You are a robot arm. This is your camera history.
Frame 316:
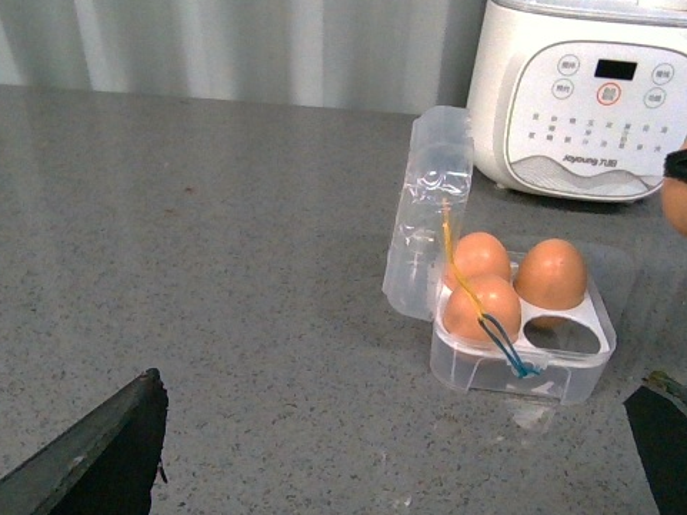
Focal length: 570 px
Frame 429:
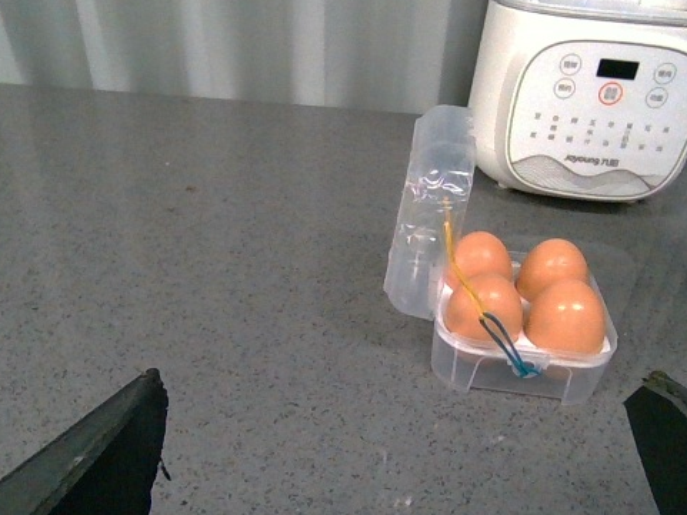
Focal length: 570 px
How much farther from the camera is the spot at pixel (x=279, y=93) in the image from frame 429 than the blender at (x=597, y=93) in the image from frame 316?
315mm
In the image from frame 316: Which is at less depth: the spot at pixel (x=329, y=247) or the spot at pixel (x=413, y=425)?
the spot at pixel (x=413, y=425)
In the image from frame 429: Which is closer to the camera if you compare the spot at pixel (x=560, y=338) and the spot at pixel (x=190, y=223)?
the spot at pixel (x=560, y=338)
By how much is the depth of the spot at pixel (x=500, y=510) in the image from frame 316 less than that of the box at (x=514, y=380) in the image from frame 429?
55mm
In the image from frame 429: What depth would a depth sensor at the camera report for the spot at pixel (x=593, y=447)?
295mm
